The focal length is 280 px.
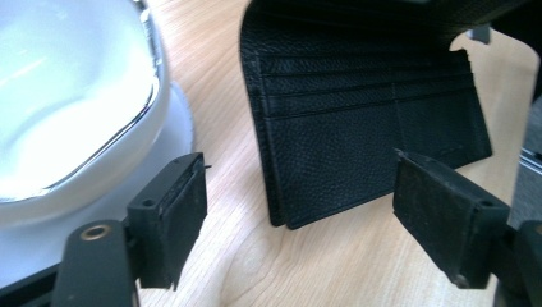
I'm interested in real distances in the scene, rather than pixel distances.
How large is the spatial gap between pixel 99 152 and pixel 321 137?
0.10 meters

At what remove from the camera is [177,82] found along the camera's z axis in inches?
8.87

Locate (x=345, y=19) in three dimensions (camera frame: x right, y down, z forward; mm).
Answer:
(40, -72, 149)

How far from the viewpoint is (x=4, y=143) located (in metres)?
0.16

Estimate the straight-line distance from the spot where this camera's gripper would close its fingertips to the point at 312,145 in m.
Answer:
0.03

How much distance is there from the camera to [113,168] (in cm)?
11.9

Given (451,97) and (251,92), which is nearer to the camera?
(251,92)

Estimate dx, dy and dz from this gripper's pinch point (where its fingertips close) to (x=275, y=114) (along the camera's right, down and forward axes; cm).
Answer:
(-0.8, -2.6, 1.8)

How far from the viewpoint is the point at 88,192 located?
4.62 inches

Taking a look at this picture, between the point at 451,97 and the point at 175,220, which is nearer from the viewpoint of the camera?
the point at 175,220

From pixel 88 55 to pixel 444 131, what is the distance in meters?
0.24

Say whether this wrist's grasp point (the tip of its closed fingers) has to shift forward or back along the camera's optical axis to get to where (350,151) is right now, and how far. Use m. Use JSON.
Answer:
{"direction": "forward", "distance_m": 0.038}

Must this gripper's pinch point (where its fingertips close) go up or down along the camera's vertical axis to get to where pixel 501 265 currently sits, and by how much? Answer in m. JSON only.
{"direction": "down", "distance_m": 0.019}

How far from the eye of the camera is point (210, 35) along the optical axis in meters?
0.26

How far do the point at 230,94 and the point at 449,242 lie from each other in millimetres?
187

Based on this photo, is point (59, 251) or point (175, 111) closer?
point (59, 251)

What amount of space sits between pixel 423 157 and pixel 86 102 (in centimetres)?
20.0

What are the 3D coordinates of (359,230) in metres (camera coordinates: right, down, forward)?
(0.057, 0.050, 0.179)

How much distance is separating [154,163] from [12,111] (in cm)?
8.9

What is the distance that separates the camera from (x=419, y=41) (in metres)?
0.19

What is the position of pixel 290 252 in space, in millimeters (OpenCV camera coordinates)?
(12, 60, 167)

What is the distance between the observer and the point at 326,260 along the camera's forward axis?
0.548ft

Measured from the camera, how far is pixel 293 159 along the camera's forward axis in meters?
0.13

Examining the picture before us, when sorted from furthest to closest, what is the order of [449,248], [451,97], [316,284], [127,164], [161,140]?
[451,97] → [161,140] → [316,284] → [127,164] → [449,248]

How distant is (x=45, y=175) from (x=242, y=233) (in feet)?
0.40

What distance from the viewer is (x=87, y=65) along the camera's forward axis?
0.18 meters

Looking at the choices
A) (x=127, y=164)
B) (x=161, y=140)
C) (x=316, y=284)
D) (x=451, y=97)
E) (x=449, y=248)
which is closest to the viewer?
(x=449, y=248)
